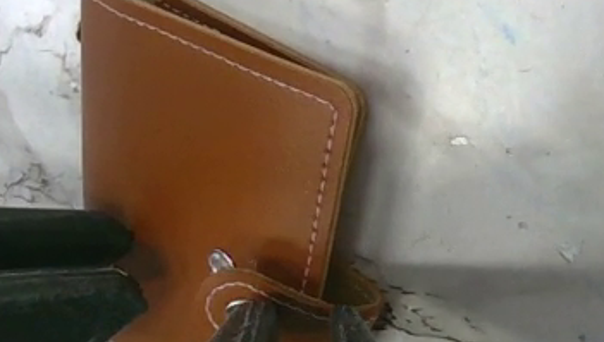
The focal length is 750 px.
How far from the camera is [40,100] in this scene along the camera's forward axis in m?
0.22

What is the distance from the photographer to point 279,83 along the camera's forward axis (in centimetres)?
14.4

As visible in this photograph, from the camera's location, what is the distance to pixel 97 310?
0.16m

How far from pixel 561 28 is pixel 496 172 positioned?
0.03 m

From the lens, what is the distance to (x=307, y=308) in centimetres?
15.5

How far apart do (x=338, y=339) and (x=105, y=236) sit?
0.09 m

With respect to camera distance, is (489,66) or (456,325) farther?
(456,325)

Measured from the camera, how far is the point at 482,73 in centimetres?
13.2

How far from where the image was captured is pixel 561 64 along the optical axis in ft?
0.40

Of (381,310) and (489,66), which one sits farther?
(381,310)

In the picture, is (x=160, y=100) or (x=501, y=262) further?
(x=160, y=100)

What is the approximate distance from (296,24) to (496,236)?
0.189 feet

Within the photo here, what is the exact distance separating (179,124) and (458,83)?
6.3 centimetres

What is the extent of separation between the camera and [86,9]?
17.1cm

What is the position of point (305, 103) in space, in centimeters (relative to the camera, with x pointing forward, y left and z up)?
(14.2, -0.1, 1.2)

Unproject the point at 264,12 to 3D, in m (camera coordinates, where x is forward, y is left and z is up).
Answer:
(0.157, 0.008, 0.032)

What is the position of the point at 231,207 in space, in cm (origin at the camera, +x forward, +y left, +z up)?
(16.4, 1.5, -0.8)

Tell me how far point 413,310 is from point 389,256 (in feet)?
0.04

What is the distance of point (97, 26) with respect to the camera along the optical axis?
0.559 feet

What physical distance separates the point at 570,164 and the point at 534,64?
0.02 meters

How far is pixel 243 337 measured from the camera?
11.9 cm
